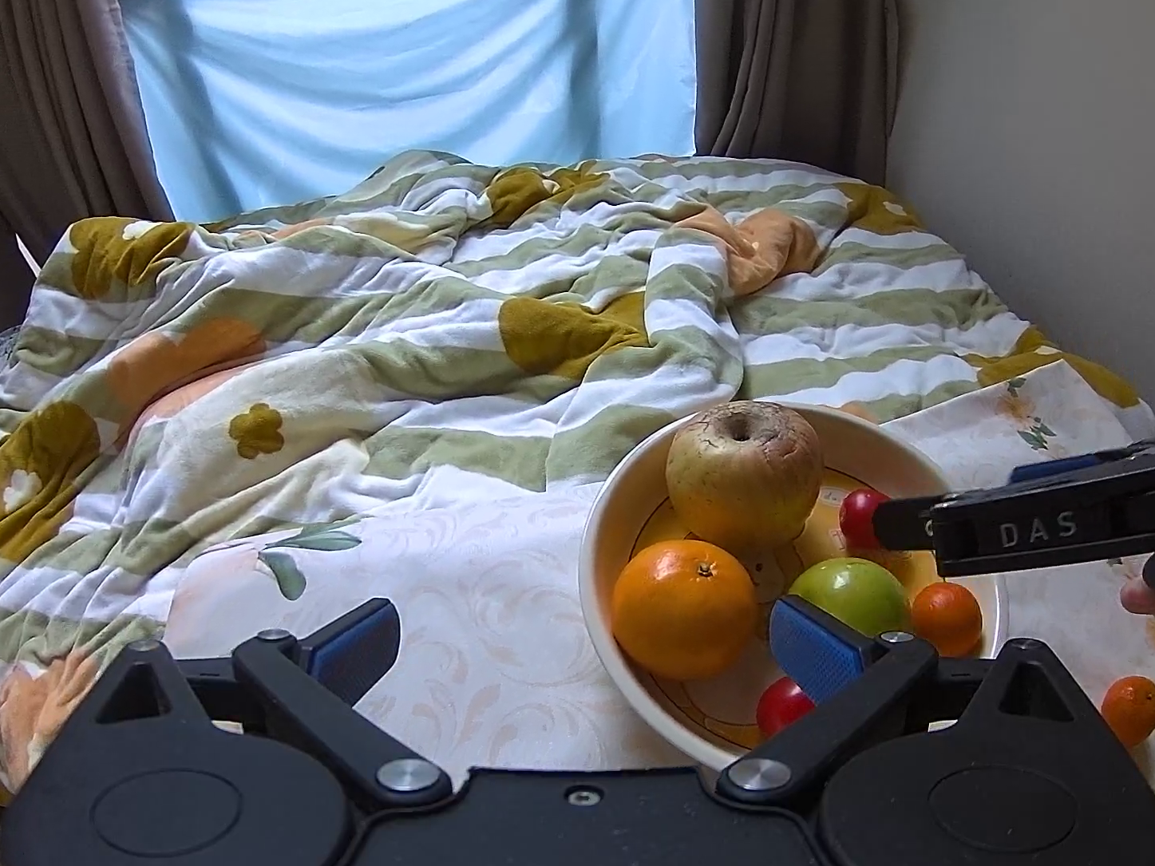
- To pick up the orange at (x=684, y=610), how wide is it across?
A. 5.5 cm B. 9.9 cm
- A
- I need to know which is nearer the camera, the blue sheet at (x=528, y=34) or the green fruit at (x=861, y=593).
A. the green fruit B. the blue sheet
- A
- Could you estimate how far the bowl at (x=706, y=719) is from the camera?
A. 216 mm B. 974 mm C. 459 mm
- A
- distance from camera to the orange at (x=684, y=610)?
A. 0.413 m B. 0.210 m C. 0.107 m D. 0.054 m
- B
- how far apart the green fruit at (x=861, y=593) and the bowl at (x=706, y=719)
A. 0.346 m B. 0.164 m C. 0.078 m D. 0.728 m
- C
